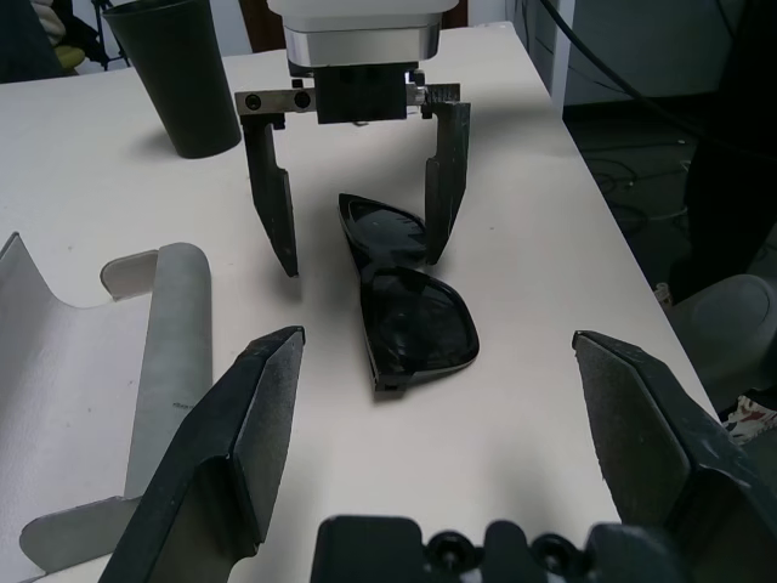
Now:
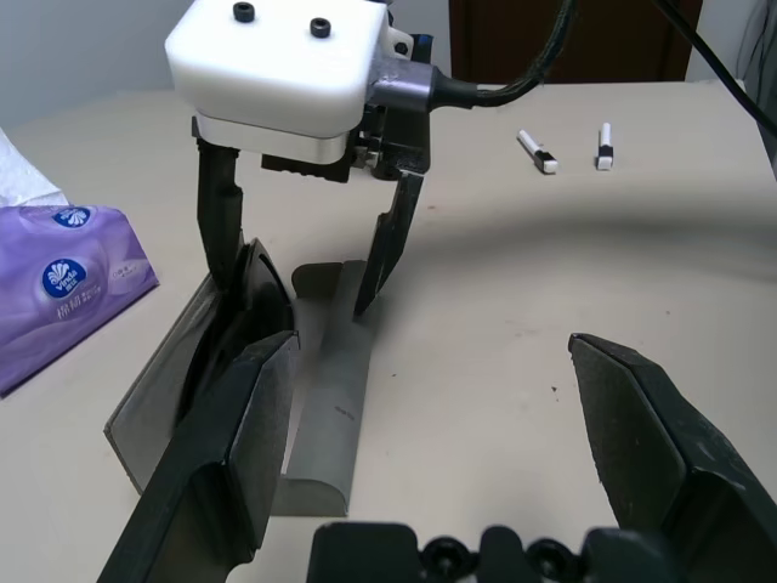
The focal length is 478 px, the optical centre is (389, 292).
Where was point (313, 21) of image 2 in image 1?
out of view
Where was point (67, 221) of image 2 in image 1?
out of view
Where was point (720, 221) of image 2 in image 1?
[519, 143]
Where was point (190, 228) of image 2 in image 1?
out of view
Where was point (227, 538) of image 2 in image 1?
on the gripper
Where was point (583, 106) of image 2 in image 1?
hidden
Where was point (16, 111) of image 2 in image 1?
out of view
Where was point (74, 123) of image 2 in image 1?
out of view
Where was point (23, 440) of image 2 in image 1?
out of view
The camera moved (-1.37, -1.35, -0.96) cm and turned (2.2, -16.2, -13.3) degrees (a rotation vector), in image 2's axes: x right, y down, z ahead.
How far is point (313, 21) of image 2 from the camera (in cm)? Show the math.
Match in image 1: out of view, so can't triangulate
Estimated depth ≈ 13.1 cm
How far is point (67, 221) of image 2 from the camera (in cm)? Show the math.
Match in image 1: out of view, so can't triangulate
Estimated depth ≈ 28.8 cm
